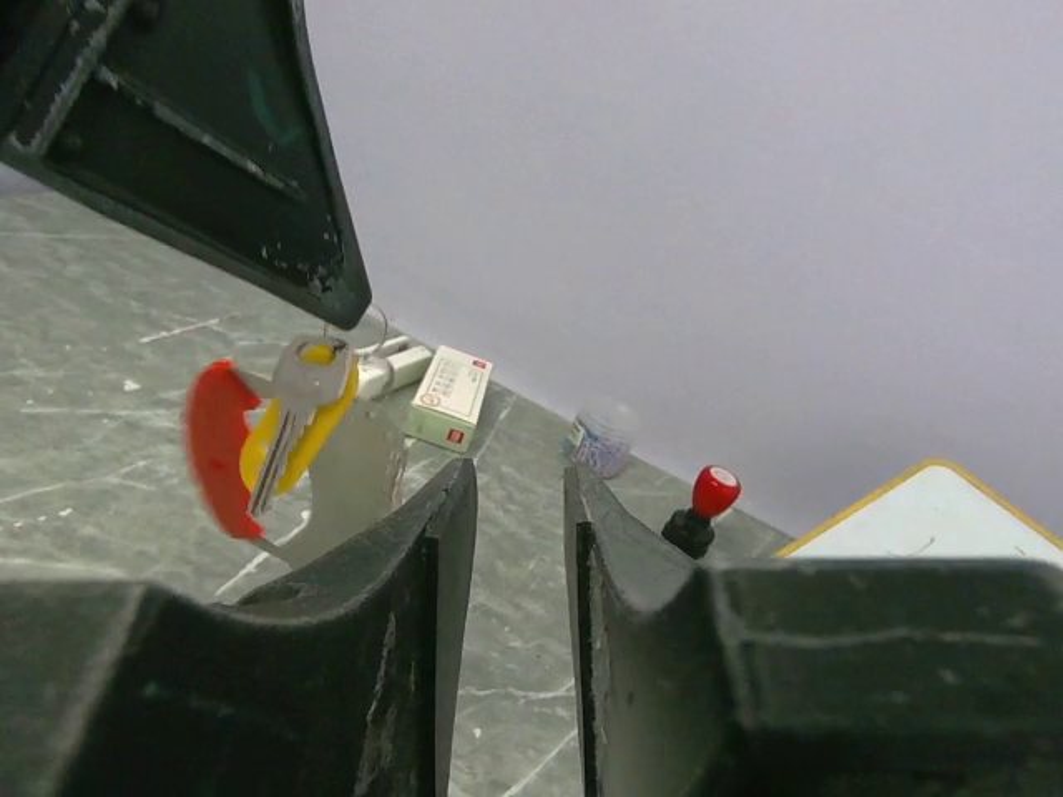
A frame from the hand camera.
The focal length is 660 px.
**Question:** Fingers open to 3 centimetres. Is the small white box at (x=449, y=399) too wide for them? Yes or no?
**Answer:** Yes.

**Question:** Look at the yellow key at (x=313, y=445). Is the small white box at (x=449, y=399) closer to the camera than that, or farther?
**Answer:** Farther.

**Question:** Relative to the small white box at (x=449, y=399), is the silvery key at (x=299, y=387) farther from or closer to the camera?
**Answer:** Closer.

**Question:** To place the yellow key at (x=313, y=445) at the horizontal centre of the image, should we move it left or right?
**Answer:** Right.

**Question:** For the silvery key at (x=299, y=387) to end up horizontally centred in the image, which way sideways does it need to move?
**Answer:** Right.

